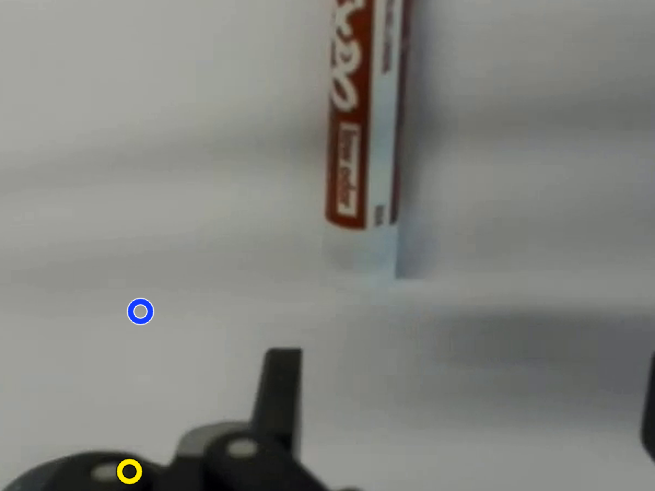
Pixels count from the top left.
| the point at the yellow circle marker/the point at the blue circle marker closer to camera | the point at the yellow circle marker |
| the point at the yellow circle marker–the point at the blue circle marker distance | 11.6 centimeters |
